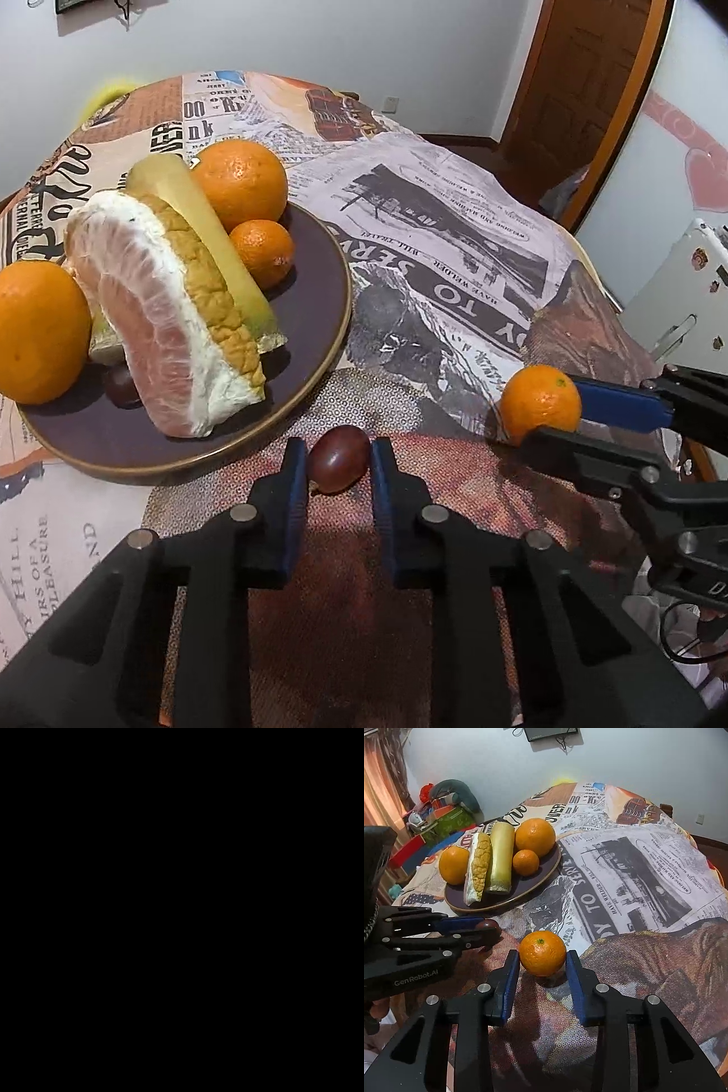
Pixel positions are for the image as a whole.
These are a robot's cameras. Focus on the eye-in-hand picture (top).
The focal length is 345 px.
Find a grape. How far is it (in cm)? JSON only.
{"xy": [338, 458], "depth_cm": 11.5}
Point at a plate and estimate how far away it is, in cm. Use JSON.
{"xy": [324, 313], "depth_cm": 15.6}
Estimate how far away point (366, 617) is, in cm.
9.1
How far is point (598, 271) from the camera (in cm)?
100.7
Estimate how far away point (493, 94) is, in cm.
149.2
